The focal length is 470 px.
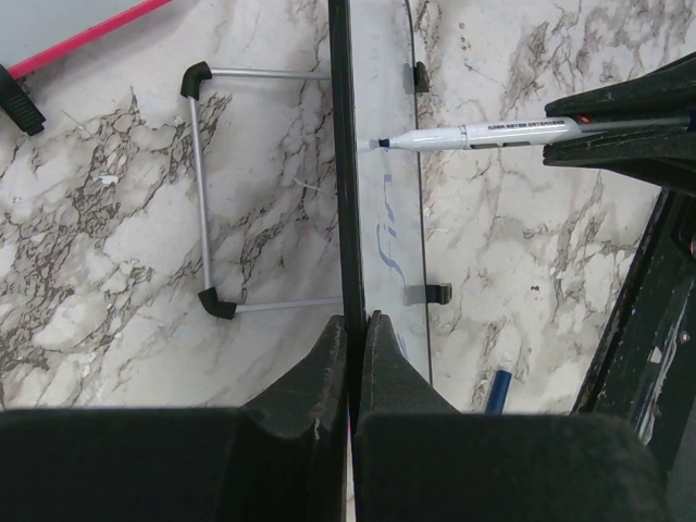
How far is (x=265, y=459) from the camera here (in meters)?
0.042

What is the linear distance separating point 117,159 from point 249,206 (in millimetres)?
80

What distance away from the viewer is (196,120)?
11.98 inches

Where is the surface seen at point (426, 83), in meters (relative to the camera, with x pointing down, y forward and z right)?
(-0.140, 0.366, 0.062)

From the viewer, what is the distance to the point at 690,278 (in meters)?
0.470

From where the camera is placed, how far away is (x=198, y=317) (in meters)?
0.298

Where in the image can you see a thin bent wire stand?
(203, 185)

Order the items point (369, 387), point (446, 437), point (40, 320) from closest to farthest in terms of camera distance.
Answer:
1. point (446, 437)
2. point (369, 387)
3. point (40, 320)

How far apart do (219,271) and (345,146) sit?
19.6 cm

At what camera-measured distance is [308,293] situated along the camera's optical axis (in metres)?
0.324

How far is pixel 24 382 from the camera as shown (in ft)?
0.869

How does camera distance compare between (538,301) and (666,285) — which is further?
(666,285)

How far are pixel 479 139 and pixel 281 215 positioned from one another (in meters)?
0.175

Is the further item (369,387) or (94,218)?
(94,218)

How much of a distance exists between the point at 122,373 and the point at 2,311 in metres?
0.068

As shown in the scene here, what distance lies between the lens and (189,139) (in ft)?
0.998

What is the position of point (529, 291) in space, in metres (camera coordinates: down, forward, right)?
(0.027, 0.395, 0.157)

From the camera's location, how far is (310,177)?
0.331 metres
